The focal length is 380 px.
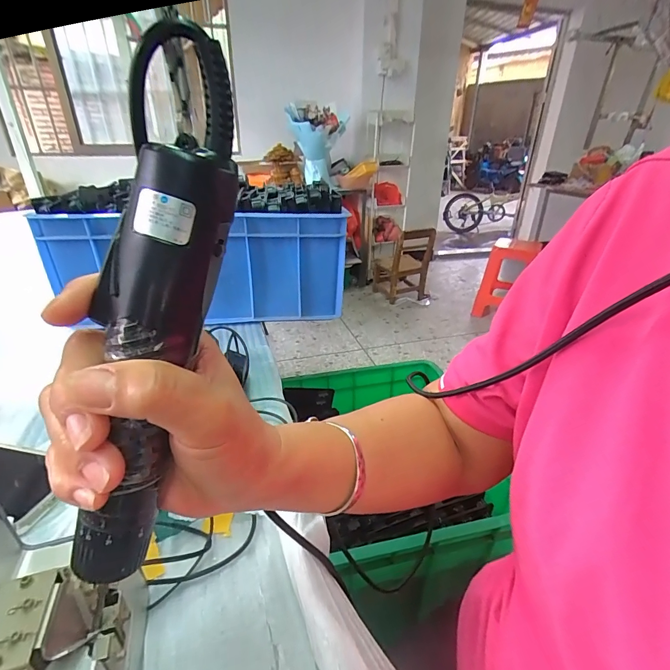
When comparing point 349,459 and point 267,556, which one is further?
point 267,556

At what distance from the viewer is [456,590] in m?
0.63

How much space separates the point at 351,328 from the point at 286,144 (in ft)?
4.25

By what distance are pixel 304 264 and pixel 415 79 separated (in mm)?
2034

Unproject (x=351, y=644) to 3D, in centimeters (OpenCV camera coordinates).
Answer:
(1.1, 20.2, 24.5)

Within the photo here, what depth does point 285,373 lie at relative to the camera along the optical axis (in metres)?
1.94

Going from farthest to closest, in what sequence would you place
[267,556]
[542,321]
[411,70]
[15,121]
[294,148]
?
[294,148] → [411,70] → [15,121] → [267,556] → [542,321]

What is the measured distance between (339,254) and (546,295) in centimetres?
46.6

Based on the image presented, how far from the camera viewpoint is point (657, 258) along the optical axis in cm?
19.6

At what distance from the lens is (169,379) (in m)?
0.15

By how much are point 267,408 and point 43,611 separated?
30.2cm

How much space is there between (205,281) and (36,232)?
62.5 cm

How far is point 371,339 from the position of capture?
2.17 m

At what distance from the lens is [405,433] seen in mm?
291

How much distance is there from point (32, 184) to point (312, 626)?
8.112ft

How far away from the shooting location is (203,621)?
258mm

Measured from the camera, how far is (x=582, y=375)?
0.692 ft

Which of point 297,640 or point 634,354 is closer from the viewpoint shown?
point 634,354

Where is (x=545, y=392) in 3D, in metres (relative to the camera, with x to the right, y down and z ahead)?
(0.130, 0.035, 0.231)

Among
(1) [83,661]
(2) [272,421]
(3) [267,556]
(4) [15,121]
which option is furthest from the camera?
(4) [15,121]

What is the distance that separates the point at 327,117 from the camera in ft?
7.32

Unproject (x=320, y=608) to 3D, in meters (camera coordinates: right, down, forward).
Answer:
(-0.010, 0.186, 0.255)
